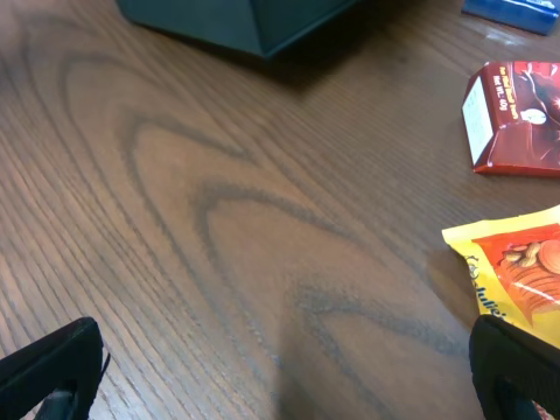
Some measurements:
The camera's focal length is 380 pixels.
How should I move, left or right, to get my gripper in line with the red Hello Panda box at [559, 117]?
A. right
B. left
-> A
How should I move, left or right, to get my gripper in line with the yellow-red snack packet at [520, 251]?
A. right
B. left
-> A
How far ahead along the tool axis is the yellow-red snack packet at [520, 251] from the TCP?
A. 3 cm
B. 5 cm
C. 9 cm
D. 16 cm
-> C
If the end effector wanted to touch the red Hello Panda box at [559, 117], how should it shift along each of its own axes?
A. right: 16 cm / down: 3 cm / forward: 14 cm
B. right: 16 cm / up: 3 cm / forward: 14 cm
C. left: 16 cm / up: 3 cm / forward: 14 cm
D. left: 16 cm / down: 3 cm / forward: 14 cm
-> B
